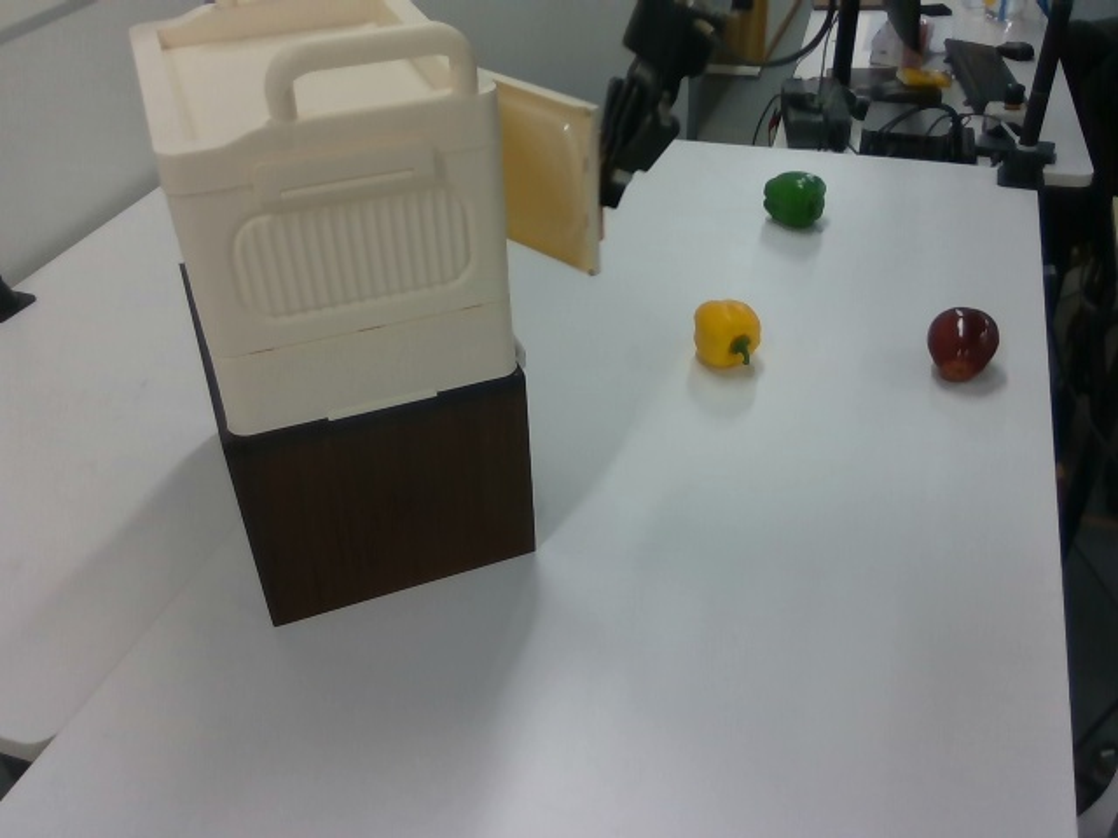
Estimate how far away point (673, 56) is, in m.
0.866
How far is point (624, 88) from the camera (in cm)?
91.6
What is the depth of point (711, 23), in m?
0.860
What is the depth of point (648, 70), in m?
0.896
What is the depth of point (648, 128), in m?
0.869
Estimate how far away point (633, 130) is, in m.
0.909
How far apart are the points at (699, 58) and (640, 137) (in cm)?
8.0
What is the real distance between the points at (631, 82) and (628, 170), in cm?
7.3
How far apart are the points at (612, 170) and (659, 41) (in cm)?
11.7
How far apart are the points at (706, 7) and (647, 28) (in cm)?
5.0
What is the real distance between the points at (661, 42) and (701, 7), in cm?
4.1
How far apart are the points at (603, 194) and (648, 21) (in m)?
0.150
